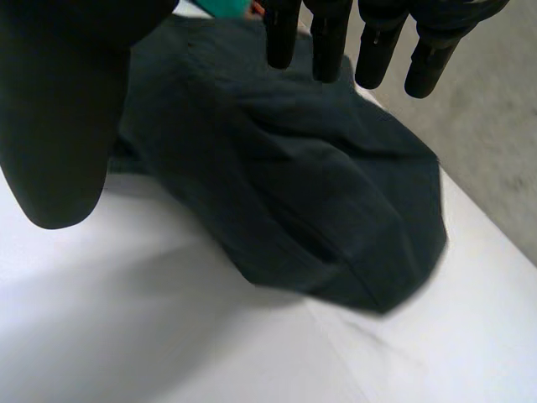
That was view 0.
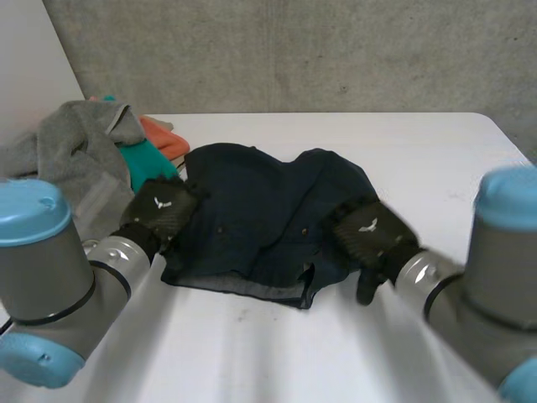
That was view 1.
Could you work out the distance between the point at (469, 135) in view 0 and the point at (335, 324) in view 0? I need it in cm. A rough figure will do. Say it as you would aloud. Fifty-five centimetres
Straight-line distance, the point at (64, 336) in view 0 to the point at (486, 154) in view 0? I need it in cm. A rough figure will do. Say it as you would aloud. Sixty-nine centimetres
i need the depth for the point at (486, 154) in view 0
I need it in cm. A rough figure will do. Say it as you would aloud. Sixty centimetres
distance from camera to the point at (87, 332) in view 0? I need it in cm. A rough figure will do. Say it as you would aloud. Fifteen centimetres
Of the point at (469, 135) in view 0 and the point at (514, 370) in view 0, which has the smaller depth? The point at (514, 370) in view 0
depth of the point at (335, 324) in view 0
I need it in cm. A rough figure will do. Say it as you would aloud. Twenty-three centimetres
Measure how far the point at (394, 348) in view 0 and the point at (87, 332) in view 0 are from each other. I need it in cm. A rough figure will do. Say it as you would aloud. Twenty-one centimetres
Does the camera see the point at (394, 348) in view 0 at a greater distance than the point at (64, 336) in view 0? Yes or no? Yes
